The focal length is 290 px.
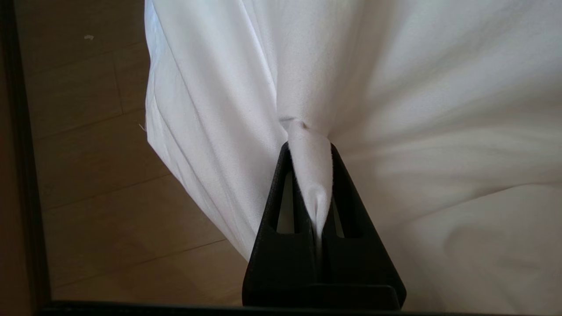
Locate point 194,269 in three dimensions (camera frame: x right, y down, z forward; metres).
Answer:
(-0.208, 0.262, 0.702)

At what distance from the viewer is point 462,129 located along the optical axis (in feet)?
0.492

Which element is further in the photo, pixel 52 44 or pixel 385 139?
pixel 52 44

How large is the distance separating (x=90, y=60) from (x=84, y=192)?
1.159ft

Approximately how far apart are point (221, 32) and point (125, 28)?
2.565ft

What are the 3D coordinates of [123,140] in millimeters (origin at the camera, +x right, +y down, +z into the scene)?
(-404, -57, 742)

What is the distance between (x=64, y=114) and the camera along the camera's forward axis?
0.758 metres

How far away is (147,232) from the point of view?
2.353 ft

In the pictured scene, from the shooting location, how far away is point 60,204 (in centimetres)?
73.9

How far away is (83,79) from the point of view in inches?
30.11

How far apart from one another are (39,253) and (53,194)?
0.149m

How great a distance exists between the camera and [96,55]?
770mm

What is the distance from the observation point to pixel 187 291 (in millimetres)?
700

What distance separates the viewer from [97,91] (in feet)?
2.493

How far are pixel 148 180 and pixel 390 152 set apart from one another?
698 mm

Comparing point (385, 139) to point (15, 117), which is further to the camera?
point (15, 117)

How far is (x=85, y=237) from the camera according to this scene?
72.8cm

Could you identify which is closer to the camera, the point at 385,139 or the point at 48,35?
the point at 385,139

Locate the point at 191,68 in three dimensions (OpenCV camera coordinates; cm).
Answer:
(-4.7, -5.0, 15.4)

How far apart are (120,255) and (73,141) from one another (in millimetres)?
322

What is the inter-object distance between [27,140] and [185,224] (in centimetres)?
47.5
